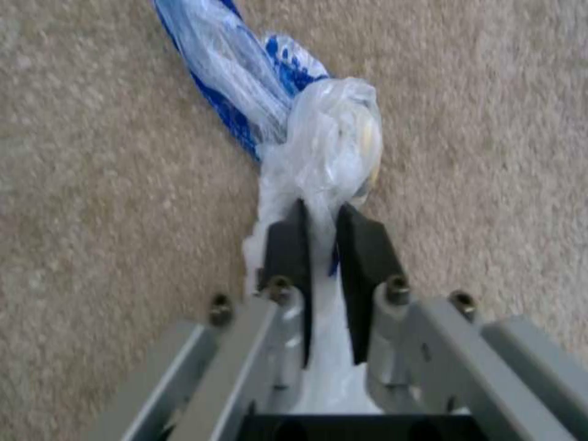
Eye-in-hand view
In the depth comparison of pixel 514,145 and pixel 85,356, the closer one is pixel 85,356.
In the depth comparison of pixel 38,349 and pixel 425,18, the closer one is pixel 38,349.
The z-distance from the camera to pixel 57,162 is 0.13 m.
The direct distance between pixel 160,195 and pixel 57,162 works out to 0.05 m.
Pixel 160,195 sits 0.14 m from the camera.
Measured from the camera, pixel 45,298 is 0.13 m away.
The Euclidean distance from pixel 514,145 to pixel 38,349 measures 0.24 m.
